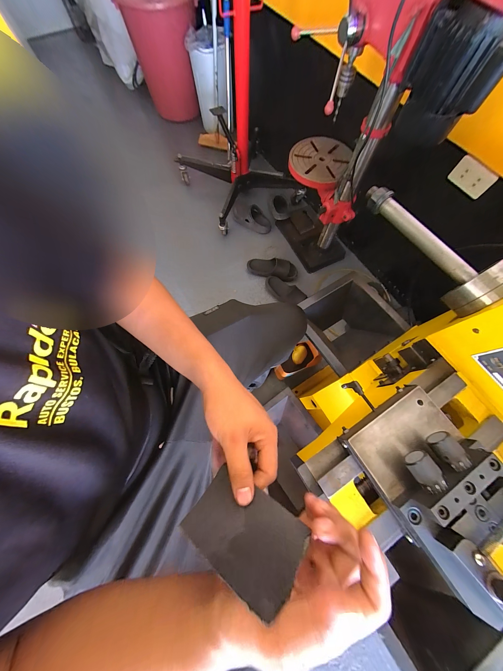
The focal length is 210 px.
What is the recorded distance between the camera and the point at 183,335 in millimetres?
280

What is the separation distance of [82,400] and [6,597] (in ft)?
0.463

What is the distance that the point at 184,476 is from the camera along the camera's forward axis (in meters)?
0.380

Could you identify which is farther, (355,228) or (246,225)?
(246,225)

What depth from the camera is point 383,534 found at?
0.298m

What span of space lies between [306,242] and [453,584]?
122.3 cm

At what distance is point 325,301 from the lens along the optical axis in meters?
0.723

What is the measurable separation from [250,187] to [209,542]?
1.484m

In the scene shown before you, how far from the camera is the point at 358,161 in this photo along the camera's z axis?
718 millimetres

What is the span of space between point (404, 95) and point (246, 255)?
0.800 metres

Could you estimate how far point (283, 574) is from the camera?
164 millimetres

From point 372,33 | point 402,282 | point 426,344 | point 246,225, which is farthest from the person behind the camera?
point 246,225

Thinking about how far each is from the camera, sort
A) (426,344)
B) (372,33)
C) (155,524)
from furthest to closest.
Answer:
1. (372,33)
2. (426,344)
3. (155,524)

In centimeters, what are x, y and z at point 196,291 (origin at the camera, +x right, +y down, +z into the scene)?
(-32.3, -26.0, 126.6)

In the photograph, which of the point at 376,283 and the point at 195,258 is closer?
the point at 376,283

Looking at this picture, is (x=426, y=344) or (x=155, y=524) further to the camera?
(x=426, y=344)

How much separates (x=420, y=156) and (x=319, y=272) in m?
0.575

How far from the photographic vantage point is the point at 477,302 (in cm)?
33.3

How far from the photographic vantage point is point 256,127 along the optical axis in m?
1.258

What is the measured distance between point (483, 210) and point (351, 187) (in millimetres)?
405

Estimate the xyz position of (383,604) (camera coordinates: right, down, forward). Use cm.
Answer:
(9.4, 19.1, 15.2)

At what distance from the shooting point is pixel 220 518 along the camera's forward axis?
0.211 meters

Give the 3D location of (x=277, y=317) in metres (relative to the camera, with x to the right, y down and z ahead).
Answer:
(0.056, -0.039, 0.464)
